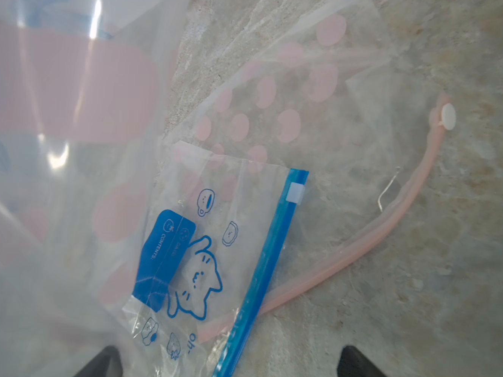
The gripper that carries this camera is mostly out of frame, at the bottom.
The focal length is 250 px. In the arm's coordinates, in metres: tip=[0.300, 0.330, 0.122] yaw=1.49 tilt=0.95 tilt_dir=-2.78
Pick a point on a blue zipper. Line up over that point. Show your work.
Blue zipper: at (297, 177)
Going straight down, the gripper lands at: (310, 342)
Offset right in the picture ≈ 0.006 m, after correcting for the viewing angle (in raw pixels, the point is left of the landing spot)
Offset up in the picture ≈ 0.114 m
Picture right, in the arm's axes = (cos(yaw), sin(yaw)) = (cos(1.49), sin(1.49)) = (0.081, 0.997)
Picture up, in the arm's axes = (-sin(yaw), cos(yaw)) = (-0.997, 0.081)
Move = offset right × picture right + offset up × picture up = 0.006 × (0.081, 0.997) + 0.114 × (-0.997, 0.081) = (-0.113, 0.015) m
Goal = tip + move = (0.300, 0.330) + (-0.113, 0.015) = (0.187, 0.345) m
Distance to move = √((-0.113)² + 0.015²) = 0.114 m
Already lined up (within 0.02 m)? 0.114 ≥ 0.02, so no
